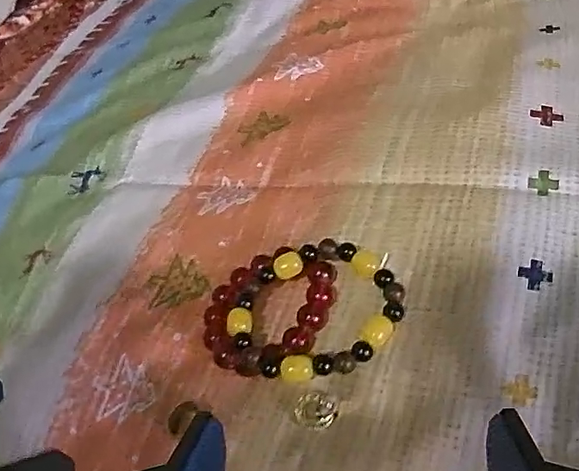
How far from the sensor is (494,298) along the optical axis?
22.4 cm

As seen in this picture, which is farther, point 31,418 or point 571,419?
point 31,418

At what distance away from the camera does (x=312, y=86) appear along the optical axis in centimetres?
38.7

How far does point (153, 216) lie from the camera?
349mm

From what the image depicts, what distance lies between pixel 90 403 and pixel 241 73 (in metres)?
0.290

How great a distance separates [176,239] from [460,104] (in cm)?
19.6

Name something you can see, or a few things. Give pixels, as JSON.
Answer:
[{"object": "black-and-yellow bead bracelet", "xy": [366, 324]}, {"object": "red bead bracelet", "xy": [240, 308]}, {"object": "small gold ring", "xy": [317, 411]}]

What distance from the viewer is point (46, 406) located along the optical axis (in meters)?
0.270

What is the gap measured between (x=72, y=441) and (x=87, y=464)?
0.058ft

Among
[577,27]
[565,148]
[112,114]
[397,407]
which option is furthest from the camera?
[112,114]

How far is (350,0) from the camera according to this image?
46.4cm

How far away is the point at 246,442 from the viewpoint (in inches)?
8.73

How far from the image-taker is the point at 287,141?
353 millimetres

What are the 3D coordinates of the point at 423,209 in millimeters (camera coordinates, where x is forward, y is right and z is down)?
(271, 70, -14)

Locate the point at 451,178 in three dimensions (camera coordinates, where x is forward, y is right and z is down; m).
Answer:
(0.278, 0.087, -0.032)

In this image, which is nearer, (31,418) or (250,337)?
(250,337)

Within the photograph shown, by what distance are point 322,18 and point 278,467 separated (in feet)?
1.274

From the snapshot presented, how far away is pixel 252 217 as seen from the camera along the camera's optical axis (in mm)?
317
